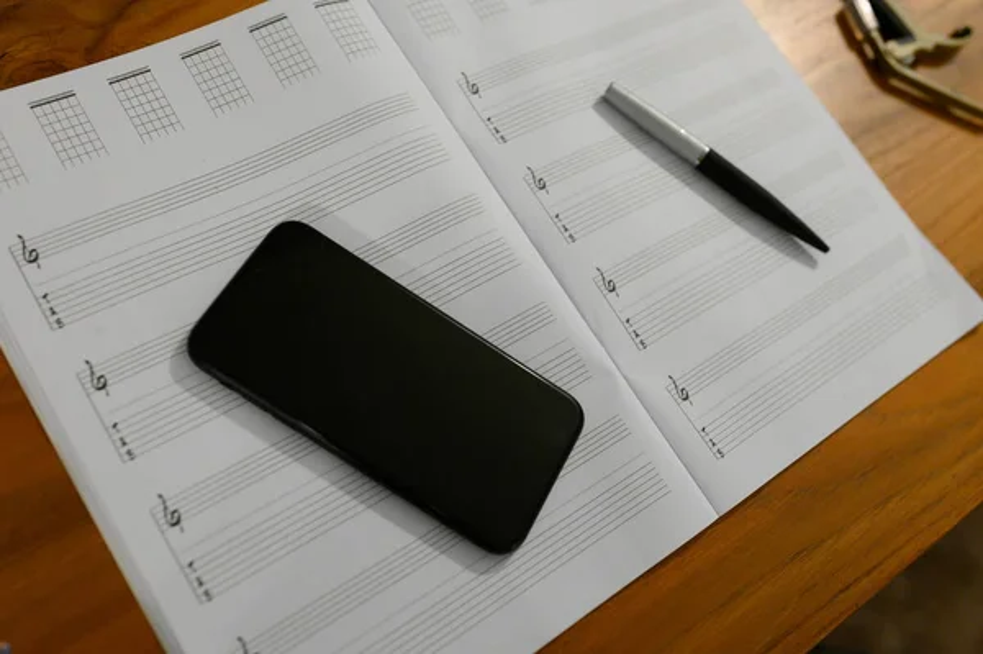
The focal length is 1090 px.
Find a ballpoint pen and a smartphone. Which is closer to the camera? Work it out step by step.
Ballpoint pen: at (711, 164), depth ≈ 49.3 cm
Smartphone: at (389, 384), depth ≈ 40.7 cm
Compare the depths: 40.7 < 49.3
Closer: smartphone
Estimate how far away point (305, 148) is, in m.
0.440
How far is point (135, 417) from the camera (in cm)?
39.0
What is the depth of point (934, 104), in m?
0.554
